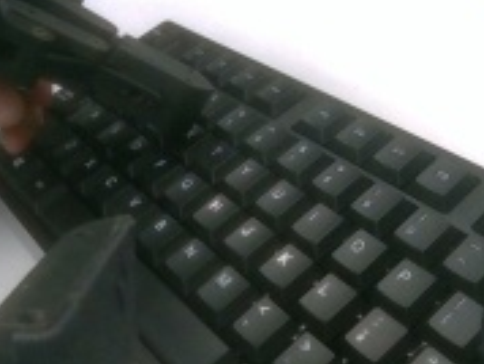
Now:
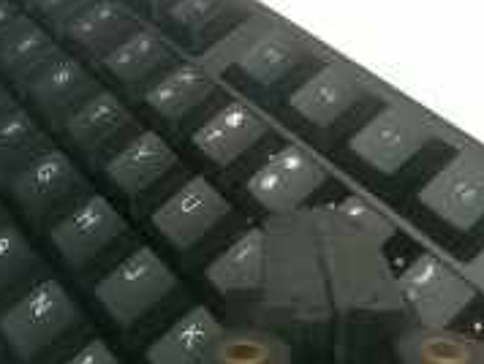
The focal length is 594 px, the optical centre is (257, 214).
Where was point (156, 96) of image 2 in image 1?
[252, 140]
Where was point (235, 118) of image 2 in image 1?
[303, 149]
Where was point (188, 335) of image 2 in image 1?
[283, 258]
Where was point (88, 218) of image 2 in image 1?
[215, 206]
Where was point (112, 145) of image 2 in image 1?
[226, 168]
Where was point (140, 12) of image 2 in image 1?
[236, 96]
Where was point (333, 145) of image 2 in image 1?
[364, 159]
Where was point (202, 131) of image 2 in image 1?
[283, 156]
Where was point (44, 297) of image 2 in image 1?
[192, 248]
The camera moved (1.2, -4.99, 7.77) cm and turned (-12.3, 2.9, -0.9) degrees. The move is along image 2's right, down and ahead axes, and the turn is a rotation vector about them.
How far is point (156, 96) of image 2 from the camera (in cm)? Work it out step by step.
In image 1: (252, 140)
Lens distortion: small
With the camera's turn undone = (252, 140) rotated by (12.3, -2.9, 0.9) degrees = (223, 4)
Parallax in y = 4 - 96 = -92 px
Pixels from centre = 4 - 214 = -210 px
Depth = (focal length · move down - pixels from centre · move ahead) / parallax = (594 · (-4.99) - (-210) · 7.77) / (-92) = (-2964.06 - (-1631.7)) / (-92) = -1332.36 / (-92) = 14.5 cm
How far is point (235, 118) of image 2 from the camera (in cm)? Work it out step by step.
In image 1: (303, 149)
Lens distortion: small
With the camera's turn undone = (303, 149) rotated by (12.3, -2.9, 0.9) degrees = (276, 16)
Parallax in y = 16 - 118 = -102 px
Pixels from centre = 16 - 214 = -198 px
Depth = (focal length · move down - pixels from centre · move ahead) / parallax = (594 · (-4.99) - (-198) · 7.77) / (-102) = (-2964.06 - (-1538.46)) / (-102) = -1425.6 / (-102) = 14.0 cm
